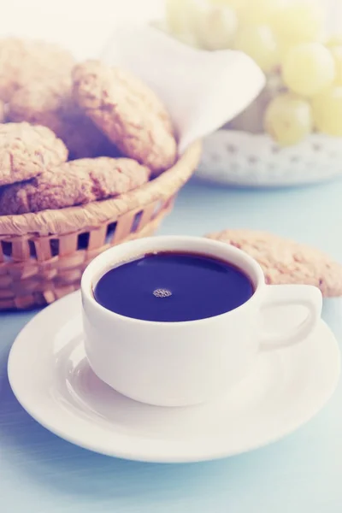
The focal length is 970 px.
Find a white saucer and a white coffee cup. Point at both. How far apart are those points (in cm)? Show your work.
White saucer: pixel (165, 428), depth ≈ 41.9 cm
White coffee cup: pixel (191, 341), depth ≈ 41.1 cm
Difference in the image plane ≈ 4.0 cm
Depth difference = 41.9 - 41.1 = 0.8 cm
Distance = sqrt(difference in the image plane^2 + depth difference^2) = sqrt(4.0^2 + 0.8^2) = 4.1 cm
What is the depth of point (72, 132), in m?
0.569
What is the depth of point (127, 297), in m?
0.436
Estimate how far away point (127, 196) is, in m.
0.505
